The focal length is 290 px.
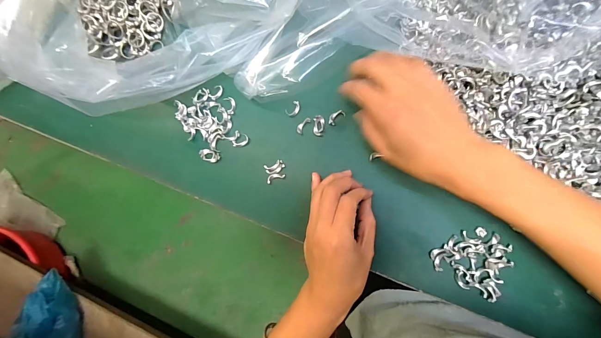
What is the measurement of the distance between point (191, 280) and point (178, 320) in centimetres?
19.4

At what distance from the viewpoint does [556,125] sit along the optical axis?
27.5cm

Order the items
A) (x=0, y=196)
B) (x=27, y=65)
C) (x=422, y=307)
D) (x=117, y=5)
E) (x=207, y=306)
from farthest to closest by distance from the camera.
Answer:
1. (x=0, y=196)
2. (x=207, y=306)
3. (x=422, y=307)
4. (x=117, y=5)
5. (x=27, y=65)

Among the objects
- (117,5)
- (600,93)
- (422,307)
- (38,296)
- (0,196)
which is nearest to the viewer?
(600,93)

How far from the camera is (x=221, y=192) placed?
1.074 feet

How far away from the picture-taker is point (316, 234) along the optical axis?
0.268m

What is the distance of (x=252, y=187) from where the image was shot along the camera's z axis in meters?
0.323

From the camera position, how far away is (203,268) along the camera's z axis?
1.031 metres

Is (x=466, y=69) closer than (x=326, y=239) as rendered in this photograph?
No

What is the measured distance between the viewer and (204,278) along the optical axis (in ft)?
3.394

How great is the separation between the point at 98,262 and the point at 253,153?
1131mm

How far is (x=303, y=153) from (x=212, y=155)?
4.07 inches

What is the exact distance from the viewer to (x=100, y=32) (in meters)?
0.349

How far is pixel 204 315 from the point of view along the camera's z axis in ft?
3.486

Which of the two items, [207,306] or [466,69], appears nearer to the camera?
[466,69]

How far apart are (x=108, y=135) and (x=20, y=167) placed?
1219mm

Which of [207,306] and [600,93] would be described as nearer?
[600,93]

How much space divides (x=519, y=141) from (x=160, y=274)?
116.7 centimetres

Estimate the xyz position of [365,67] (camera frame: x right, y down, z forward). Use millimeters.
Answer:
(57, -89, 255)

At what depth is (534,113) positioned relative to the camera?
270mm

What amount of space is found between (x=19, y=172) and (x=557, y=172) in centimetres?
163.2

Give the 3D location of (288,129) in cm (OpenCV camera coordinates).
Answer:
(-1.4, -4.4, 32.3)

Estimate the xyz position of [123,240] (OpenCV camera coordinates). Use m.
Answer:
(-0.674, 0.273, 1.113)
